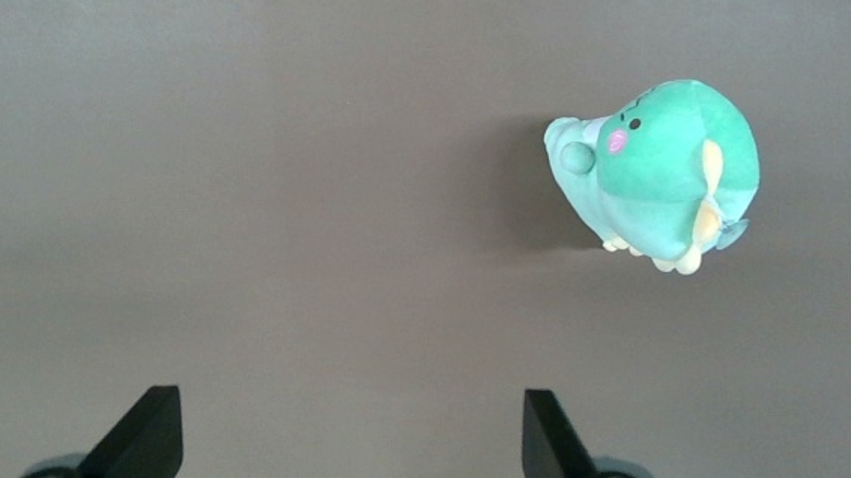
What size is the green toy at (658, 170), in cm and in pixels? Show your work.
Physical size ≈ 12.4 cm
Edge pixels: (635, 101), (692, 272)
Size in pixels = √((692 − 635)² + (272 − 101)²) = 180 px
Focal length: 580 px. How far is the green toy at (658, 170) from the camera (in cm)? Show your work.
Distance from the camera = focal length × physical size / size in pixels = 580 × 12.4 / 180 = 40.0 cm
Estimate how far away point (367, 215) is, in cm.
56.5
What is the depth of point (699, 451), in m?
0.61
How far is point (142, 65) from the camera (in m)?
0.54
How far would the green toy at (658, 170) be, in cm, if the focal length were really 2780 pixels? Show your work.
Distance from the camera = focal length × physical size / size in pixels = 2780 × 12.4 / 180 = 191.5 cm
